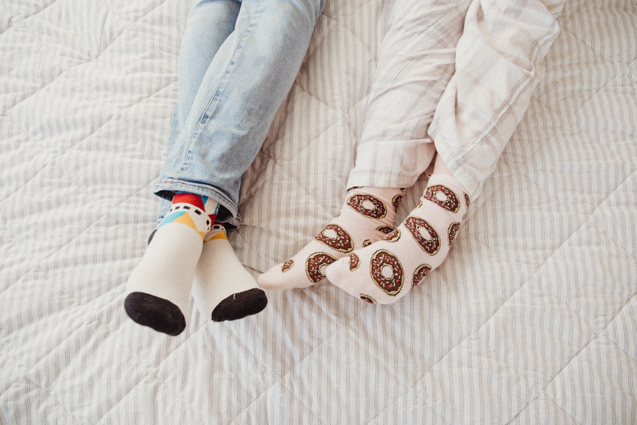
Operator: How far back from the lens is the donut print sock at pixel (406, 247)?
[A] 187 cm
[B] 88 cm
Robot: B
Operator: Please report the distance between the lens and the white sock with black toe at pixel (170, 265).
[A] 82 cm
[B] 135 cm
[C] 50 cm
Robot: A
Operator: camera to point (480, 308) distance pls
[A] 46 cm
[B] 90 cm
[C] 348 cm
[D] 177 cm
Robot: B
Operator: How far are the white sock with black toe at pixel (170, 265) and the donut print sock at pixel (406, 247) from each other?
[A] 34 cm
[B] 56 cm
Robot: A
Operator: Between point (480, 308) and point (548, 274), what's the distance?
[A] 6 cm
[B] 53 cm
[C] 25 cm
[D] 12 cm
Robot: D
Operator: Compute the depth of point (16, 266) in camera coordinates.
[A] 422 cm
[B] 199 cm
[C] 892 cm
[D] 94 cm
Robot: D
